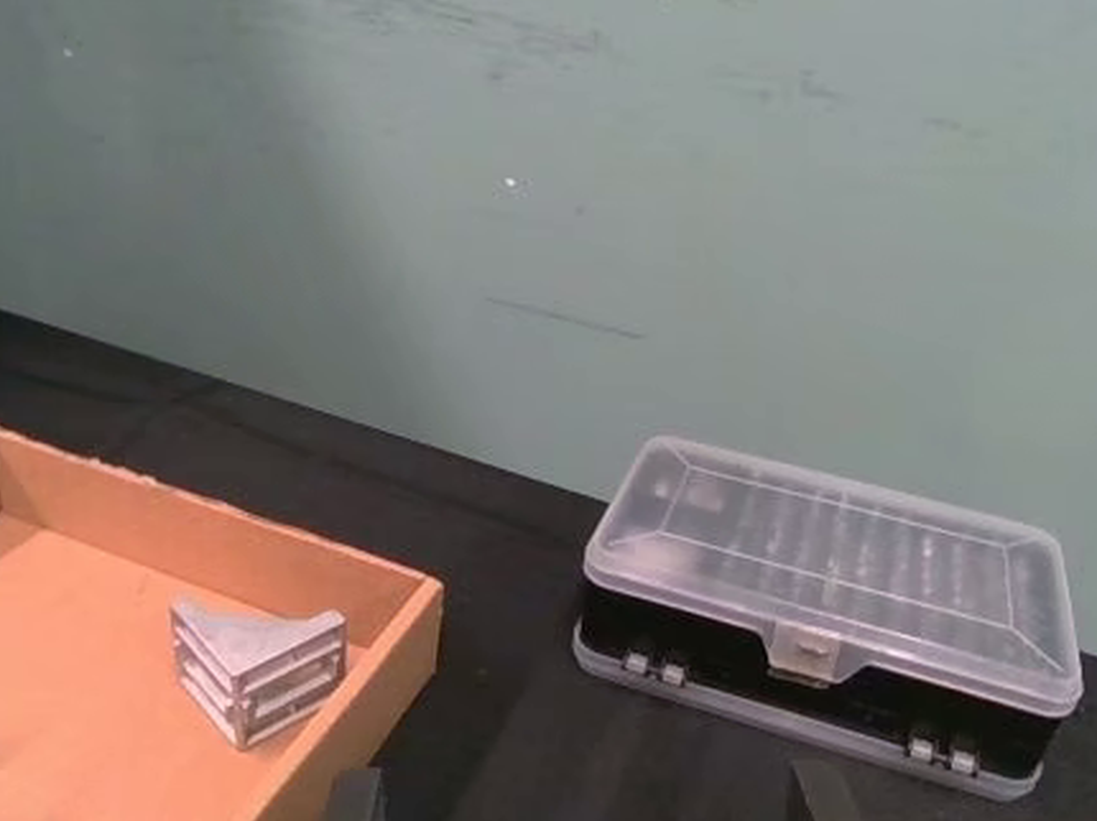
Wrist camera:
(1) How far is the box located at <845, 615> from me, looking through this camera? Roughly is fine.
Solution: around 32 cm
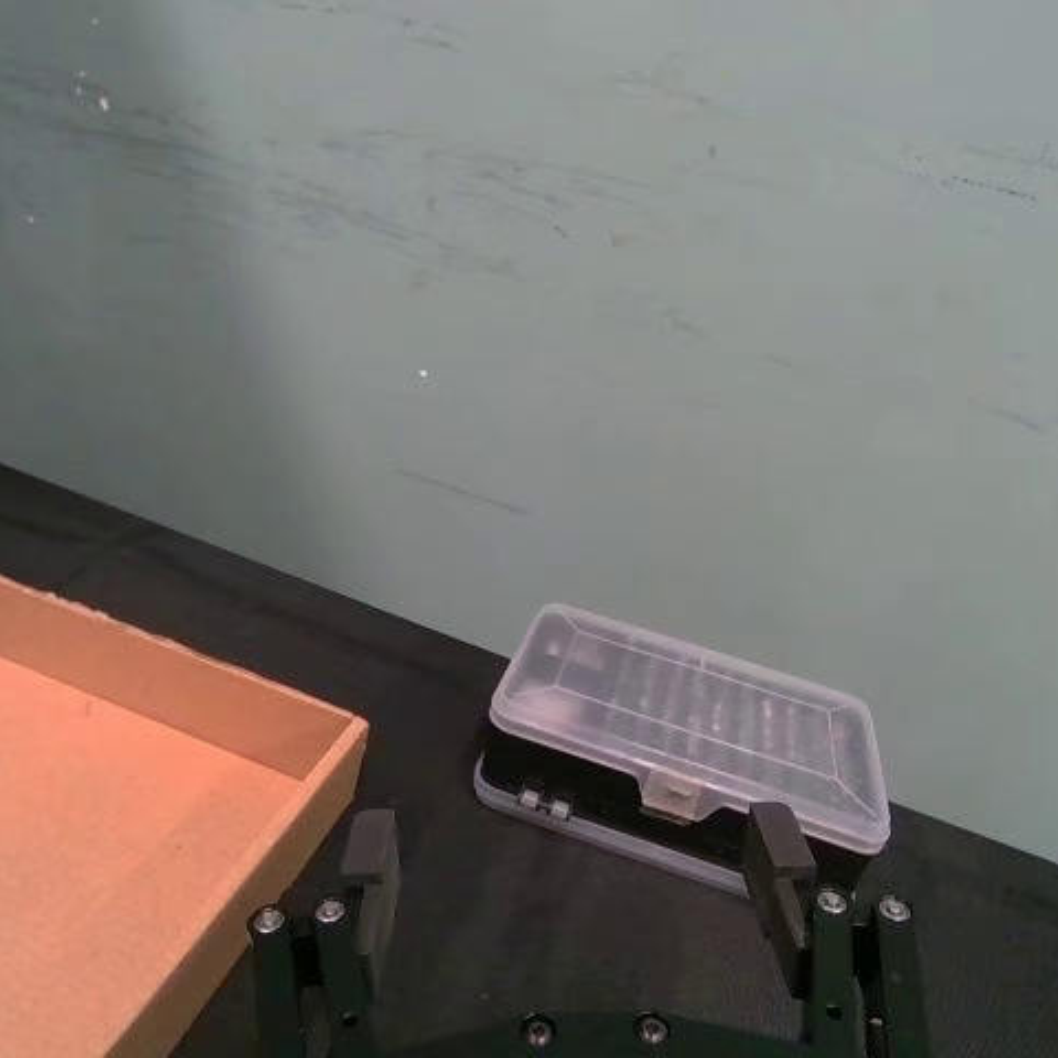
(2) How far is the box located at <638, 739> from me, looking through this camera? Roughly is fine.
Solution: around 34 cm
